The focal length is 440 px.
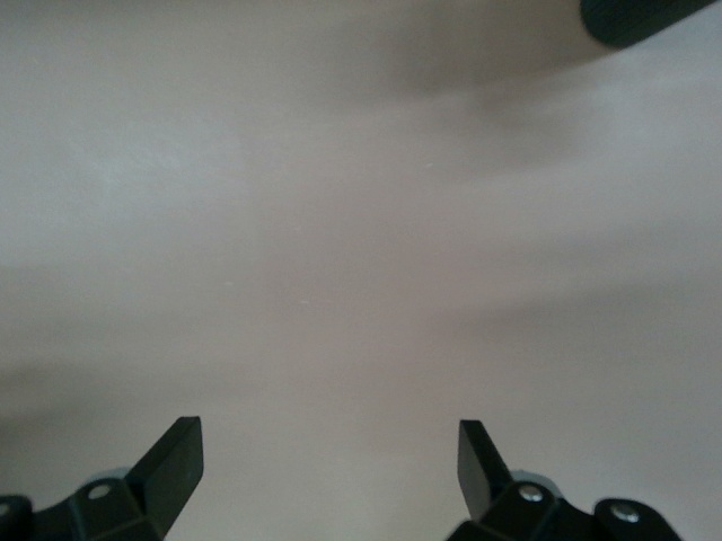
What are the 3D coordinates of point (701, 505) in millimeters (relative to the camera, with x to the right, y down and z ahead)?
(458, 317, 590)

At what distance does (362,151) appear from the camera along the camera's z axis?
0.511 m

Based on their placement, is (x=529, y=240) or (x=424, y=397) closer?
(x=529, y=240)

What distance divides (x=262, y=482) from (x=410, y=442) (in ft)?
0.691

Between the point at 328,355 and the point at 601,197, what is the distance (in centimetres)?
38.4

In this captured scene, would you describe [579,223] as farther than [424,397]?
No

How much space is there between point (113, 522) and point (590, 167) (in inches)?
21.84

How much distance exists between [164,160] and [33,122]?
0.521 ft

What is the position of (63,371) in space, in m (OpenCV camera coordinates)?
(-0.394, 0.130, 0.568)

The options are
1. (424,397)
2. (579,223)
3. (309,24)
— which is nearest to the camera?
(309,24)

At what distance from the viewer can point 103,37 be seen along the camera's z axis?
1.613 ft

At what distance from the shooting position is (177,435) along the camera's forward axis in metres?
0.136

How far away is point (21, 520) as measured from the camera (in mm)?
101

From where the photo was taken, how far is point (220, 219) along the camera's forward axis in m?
0.528

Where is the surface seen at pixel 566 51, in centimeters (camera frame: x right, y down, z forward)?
(22.9, -25.0, 48.8)

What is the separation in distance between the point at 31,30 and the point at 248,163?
11.11 inches

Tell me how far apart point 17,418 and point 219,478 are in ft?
0.921

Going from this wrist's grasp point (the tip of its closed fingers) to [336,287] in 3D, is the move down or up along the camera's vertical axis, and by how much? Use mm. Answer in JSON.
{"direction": "up", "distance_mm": 40}

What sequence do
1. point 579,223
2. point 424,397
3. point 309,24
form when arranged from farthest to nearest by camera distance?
point 424,397 → point 579,223 → point 309,24

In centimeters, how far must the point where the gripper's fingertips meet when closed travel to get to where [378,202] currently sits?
38.6

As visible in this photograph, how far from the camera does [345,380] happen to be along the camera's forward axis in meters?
0.564

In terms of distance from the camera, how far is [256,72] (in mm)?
497

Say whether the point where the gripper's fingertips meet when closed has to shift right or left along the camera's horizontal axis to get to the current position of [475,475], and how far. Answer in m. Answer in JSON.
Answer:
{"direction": "right", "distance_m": 0.043}

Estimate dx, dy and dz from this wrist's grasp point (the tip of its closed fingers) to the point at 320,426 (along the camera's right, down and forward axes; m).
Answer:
(-0.046, 0.145, 0.413)

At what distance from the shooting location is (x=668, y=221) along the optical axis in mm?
520

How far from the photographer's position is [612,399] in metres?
0.563

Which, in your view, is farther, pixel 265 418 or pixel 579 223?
pixel 265 418
